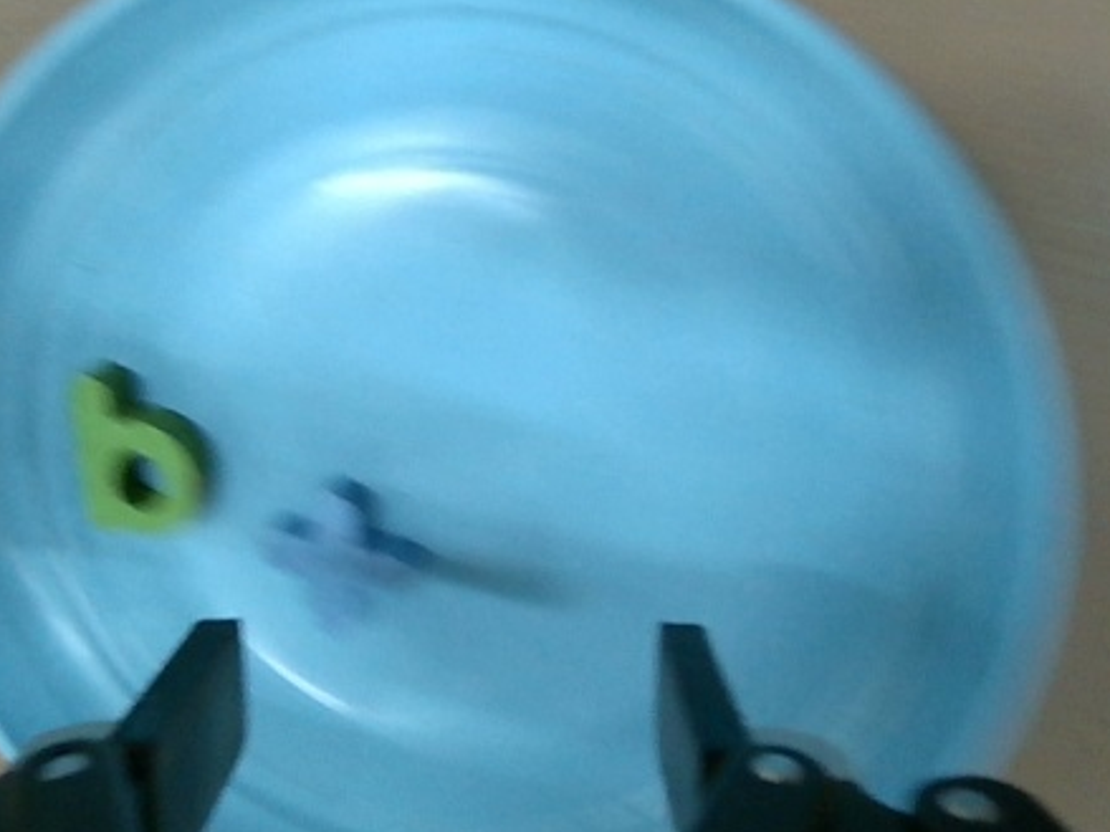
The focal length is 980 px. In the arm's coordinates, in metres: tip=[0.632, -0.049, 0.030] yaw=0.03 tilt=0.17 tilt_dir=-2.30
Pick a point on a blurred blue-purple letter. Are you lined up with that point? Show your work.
Blurred blue-purple letter: pixel (357, 552)
Going straight down, the gripper lands at: (472, 617)
Gap right in the picture ≈ -0.022 m
Gap up in the picture ≈ 0.014 m
Picture right, in the arm's axes = (cos(yaw), sin(yaw)) = (cos(0.03), sin(0.03)) = (1.000, 0.030)
Picture up, in the arm's axes = (-sin(yaw), cos(yaw)) = (-0.030, 1.000)
Move = gap right * picture right + gap up * picture up = -0.022 * (1.000, 0.030) + 0.014 * (-0.030, 1.000) = (-0.022, 0.013) m
New position = tip + move = (0.632, -0.049) + (-0.022, 0.013) = (0.610, -0.036) m
Distance to move = sqrt((-0.022)^2 + 0.013^2) = 0.026 m
Lined up (within 0.02 m)? 0.026 >= 0.02, so no
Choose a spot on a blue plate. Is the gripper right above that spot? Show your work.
Blue plate: pixel (577, 218)
Going straight down, the gripper lands at: (472, 617)
Gap right in the picture ≈ 0.021 m
Gap up in the picture ≈ 0.078 m
Picture right, in the arm's axes = (cos(yaw), sin(yaw)) = (cos(0.03), sin(0.03)) = (1.000, 0.030)
Picture up, in the arm's axes = (-sin(yaw), cos(yaw)) = (-0.030, 1.000)
Move = gap right * picture right + gap up * picture up = 0.021 * (1.000, 0.030) + 0.078 * (-0.030, 1.000) = (0.019, 0.079) m
New position = tip + move = (0.632, -0.049) + (0.019, 0.079) = (0.651, 0.030) m
Distance to move = sqrt(0.019^2 + 0.079^2) = 0.081 m
Lined up (within 0.02 m)? 0.081 >= 0.02, so no
